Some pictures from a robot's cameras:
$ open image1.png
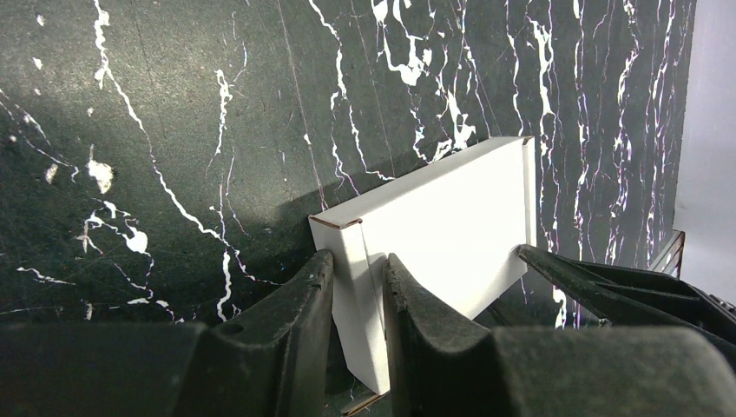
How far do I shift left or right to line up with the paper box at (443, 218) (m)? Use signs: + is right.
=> +0.039
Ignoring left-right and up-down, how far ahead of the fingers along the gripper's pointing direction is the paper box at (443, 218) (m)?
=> 0.023
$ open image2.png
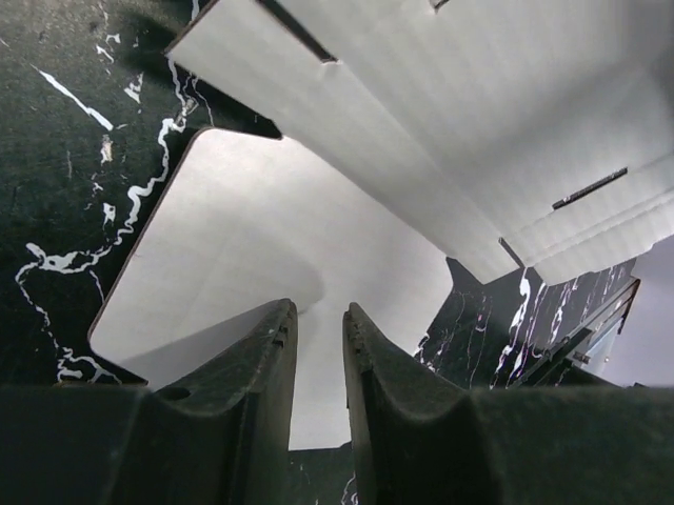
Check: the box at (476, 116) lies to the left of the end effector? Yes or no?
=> No
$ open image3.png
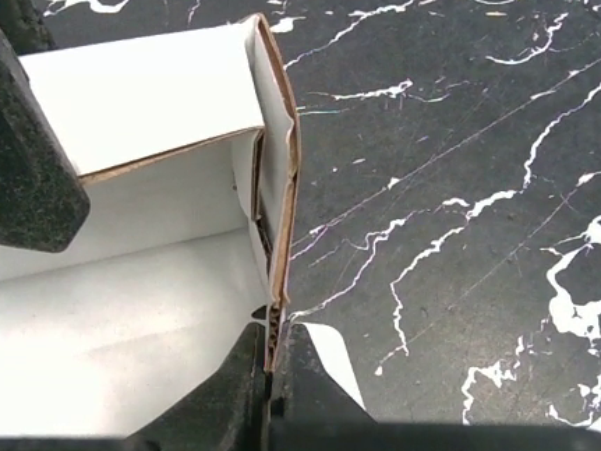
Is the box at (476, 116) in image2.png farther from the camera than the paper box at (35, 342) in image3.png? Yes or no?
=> No
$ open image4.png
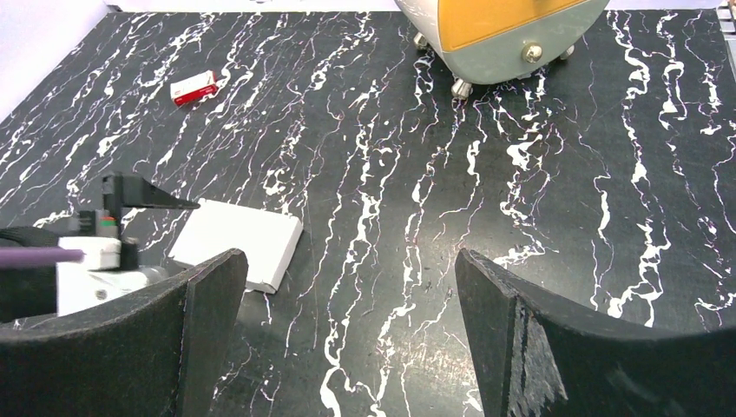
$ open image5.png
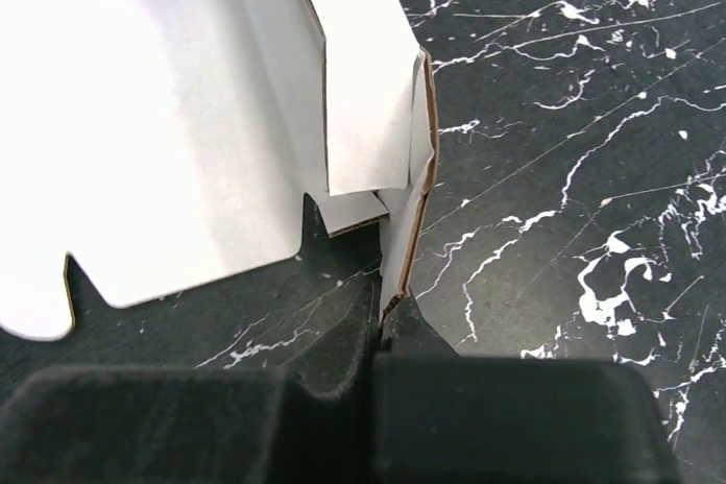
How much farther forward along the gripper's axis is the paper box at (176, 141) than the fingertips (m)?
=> 0.051
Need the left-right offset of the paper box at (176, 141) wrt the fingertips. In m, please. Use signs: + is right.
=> -0.077
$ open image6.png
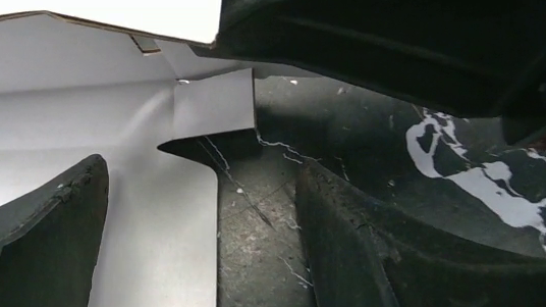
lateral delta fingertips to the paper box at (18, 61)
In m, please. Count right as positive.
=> -0.065
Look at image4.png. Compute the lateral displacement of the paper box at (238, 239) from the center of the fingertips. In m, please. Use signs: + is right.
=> -0.132
